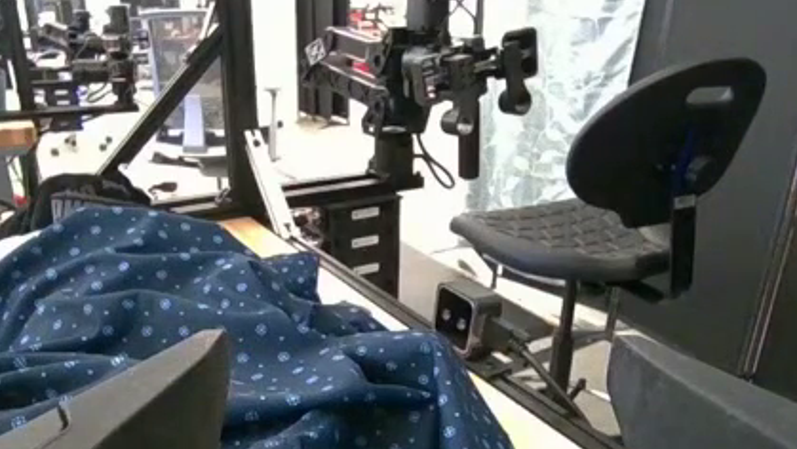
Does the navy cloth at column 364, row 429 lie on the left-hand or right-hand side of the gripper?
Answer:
My answer: left.
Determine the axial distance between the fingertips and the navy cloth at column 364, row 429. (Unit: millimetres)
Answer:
About 139 millimeters along the axis.
